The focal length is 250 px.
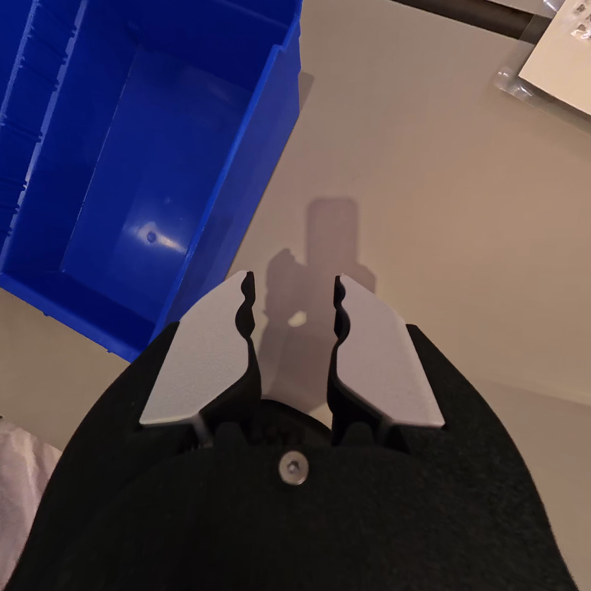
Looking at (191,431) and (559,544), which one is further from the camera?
(559,544)

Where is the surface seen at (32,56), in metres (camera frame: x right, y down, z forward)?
(-0.208, -0.189, 0.196)

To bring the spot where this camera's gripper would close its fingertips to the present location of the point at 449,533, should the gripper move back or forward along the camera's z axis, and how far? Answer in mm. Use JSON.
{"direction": "back", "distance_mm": 102}

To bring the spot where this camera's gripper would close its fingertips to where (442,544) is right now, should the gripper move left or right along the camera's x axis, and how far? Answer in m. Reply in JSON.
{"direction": "right", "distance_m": 0.024}

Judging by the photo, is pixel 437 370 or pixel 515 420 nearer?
pixel 437 370

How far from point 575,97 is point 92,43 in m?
0.418

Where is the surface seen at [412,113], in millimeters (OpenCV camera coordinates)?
(107, -167, 227)

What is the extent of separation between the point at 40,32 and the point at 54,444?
1.389 feet

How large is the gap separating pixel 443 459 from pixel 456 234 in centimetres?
22.9

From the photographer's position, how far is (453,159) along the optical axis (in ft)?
0.736

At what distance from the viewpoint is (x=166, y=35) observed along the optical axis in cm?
22.6

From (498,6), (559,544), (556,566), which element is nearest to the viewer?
(556,566)

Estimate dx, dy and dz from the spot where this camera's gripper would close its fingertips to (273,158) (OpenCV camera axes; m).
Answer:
(-0.019, -0.115, 0.084)

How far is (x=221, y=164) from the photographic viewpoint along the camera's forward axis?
254 mm

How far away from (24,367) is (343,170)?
1.456 feet

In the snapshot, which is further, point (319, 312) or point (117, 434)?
point (319, 312)

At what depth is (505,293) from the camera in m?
0.226

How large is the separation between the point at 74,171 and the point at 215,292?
0.278 m

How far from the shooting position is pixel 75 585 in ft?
0.117

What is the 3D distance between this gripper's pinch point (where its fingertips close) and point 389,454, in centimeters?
10.3

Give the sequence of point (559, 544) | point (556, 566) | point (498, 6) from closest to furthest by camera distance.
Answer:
point (556, 566) < point (498, 6) < point (559, 544)

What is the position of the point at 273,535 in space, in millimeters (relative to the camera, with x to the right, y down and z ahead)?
(-4, 39, 40)

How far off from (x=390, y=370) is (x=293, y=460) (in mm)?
38

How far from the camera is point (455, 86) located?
0.220m

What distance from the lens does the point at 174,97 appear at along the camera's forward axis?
0.256 m

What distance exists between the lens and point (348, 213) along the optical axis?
241 mm

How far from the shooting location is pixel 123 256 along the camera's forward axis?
0.278 meters
